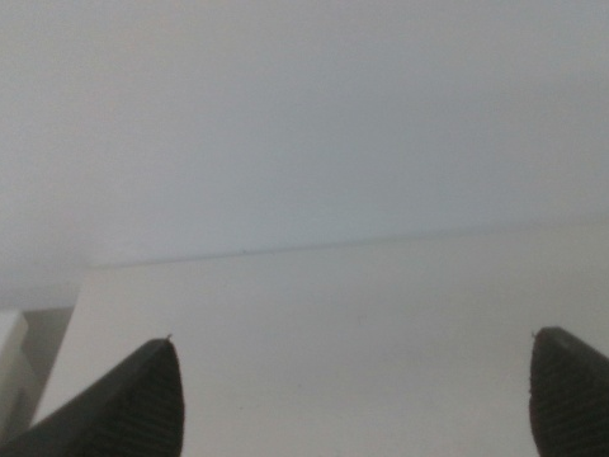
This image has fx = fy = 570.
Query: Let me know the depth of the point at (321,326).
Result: About 22.5 inches.
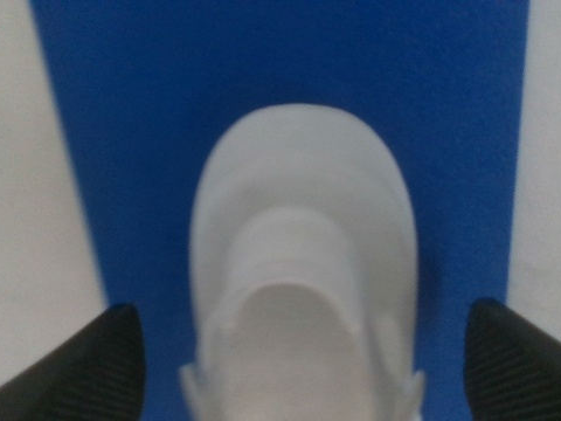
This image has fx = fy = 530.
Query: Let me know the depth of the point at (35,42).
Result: About 4.9 inches.
